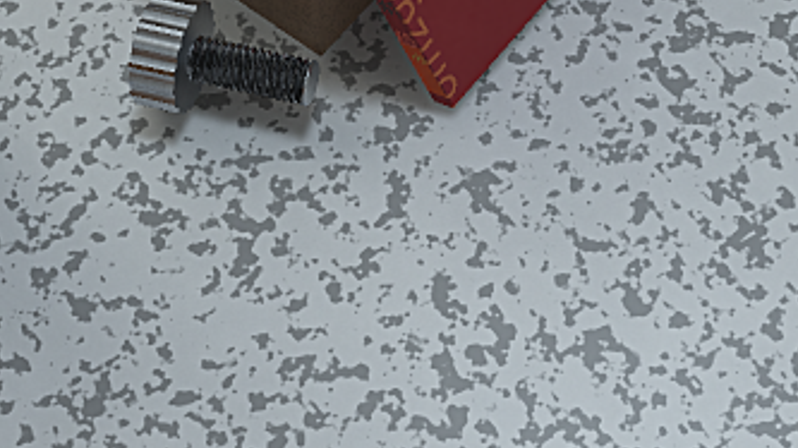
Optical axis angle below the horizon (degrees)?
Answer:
65°
